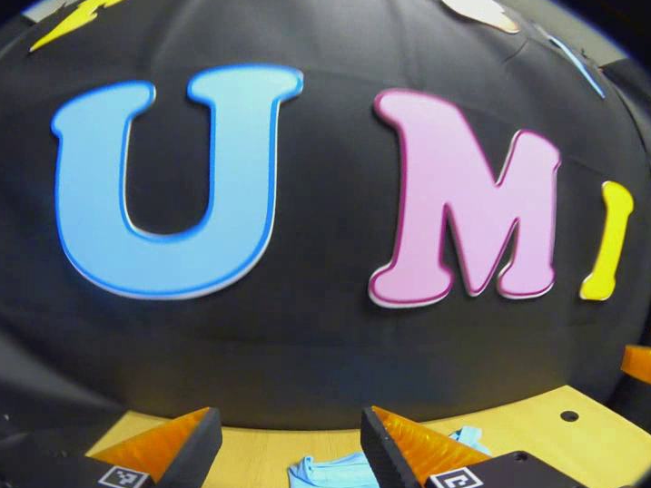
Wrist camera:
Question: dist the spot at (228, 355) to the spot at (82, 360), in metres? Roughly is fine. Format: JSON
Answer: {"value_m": 0.27}

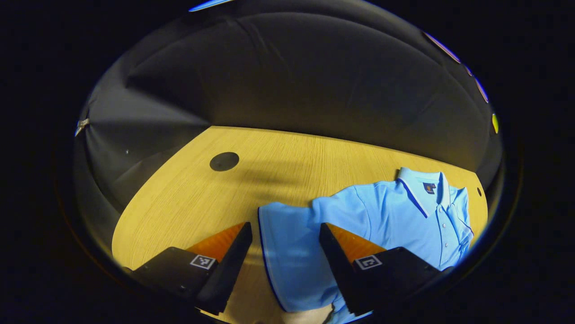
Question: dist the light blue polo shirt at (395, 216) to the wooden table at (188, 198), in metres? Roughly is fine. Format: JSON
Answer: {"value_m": 0.29}

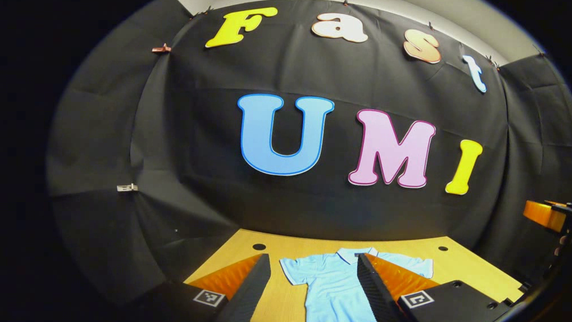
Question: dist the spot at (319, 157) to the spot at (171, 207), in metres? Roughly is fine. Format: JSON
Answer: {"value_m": 0.66}

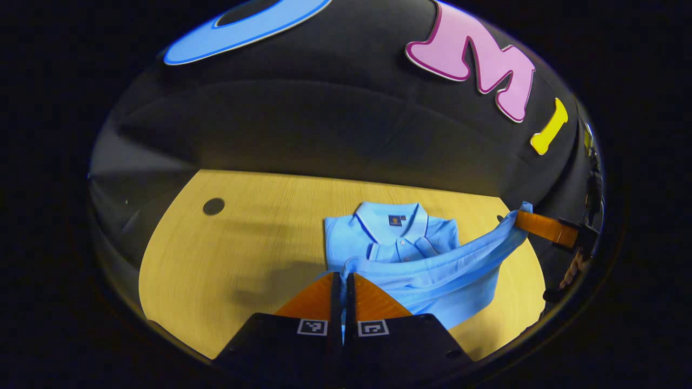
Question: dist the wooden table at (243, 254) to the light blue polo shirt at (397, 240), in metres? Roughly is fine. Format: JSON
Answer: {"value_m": 0.29}

